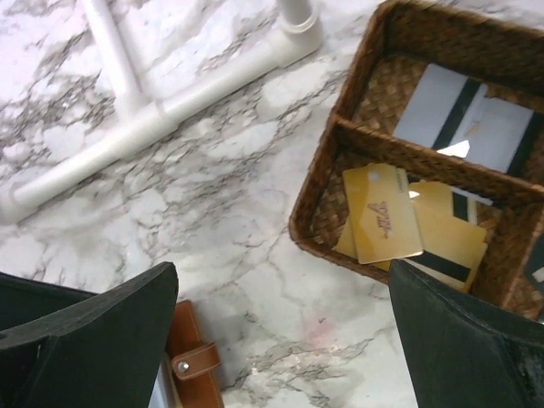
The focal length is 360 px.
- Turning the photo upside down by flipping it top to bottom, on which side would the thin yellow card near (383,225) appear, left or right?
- right
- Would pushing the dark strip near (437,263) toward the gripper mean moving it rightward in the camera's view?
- no
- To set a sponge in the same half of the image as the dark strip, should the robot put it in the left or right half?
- right
